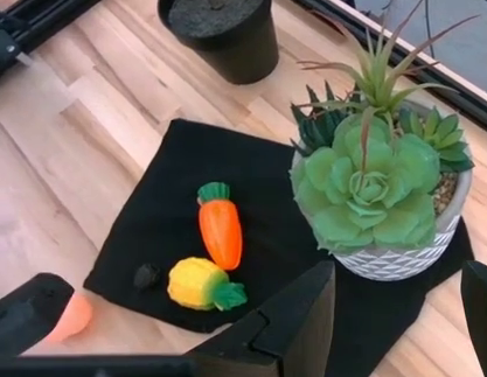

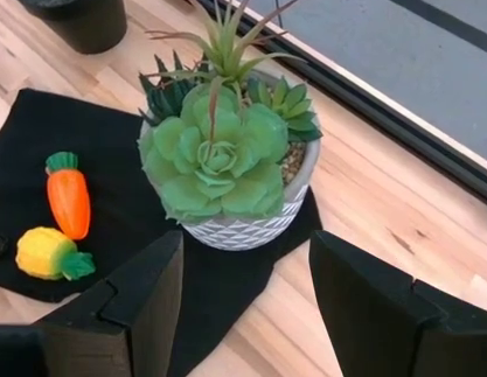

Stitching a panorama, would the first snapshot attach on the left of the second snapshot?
yes
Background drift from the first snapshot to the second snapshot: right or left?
left
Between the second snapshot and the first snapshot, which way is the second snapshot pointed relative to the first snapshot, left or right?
right
